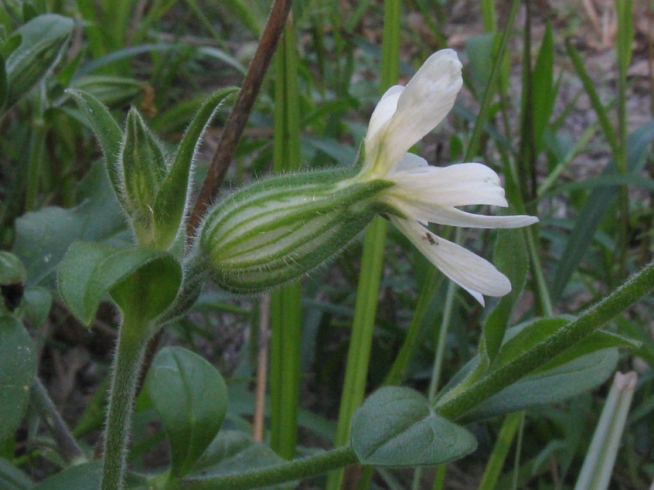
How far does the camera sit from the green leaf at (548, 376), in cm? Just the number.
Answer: 13.8
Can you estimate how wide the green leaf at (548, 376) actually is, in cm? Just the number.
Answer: 1.0
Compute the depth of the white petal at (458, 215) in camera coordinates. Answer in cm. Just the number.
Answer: 11.5
